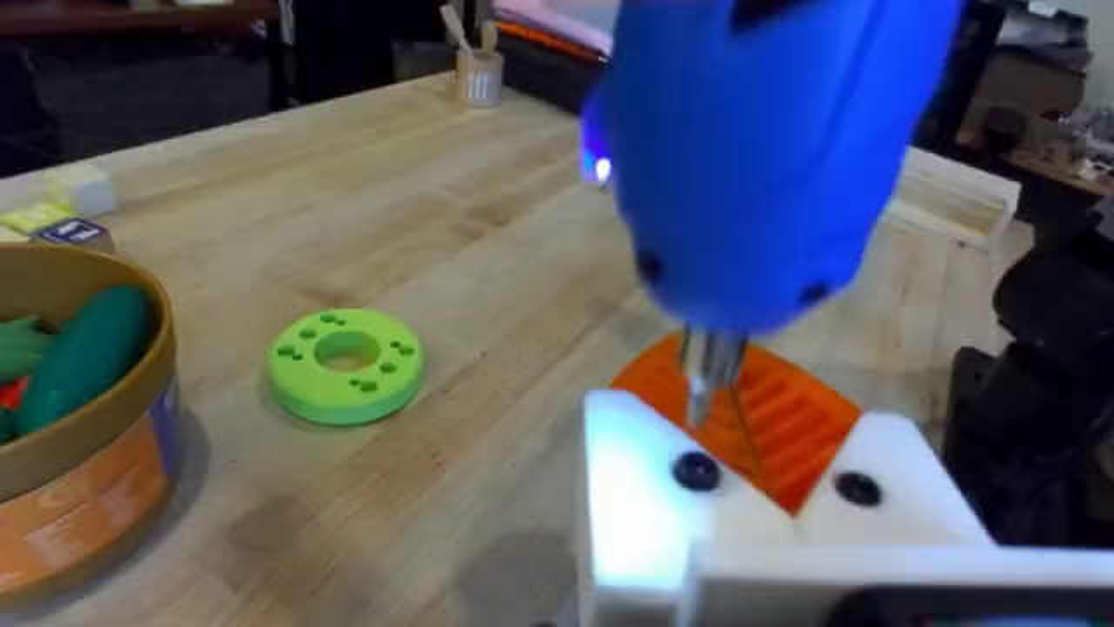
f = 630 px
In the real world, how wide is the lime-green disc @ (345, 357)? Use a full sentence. For the lime-green disc @ (345, 357), the width is 0.086 m.
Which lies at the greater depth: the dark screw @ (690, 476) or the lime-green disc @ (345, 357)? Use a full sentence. Of the dark screw @ (690, 476) and the lime-green disc @ (345, 357), the one sitting further away is the lime-green disc.
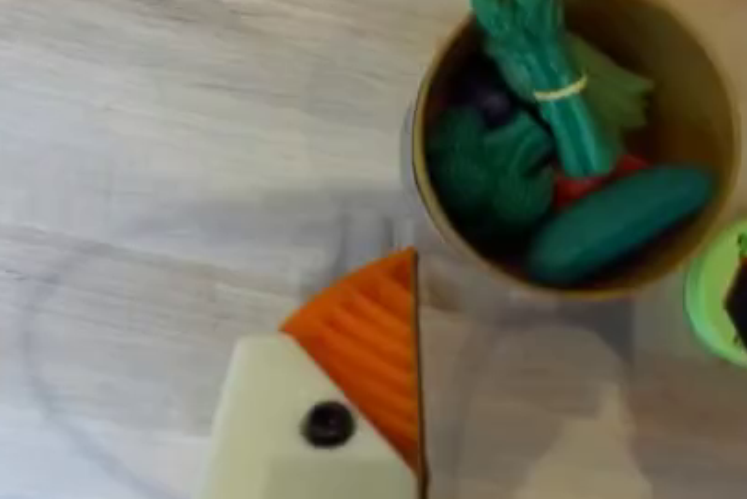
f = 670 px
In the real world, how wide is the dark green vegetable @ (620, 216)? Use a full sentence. For the dark green vegetable @ (620, 216), the width is 0.032 m.
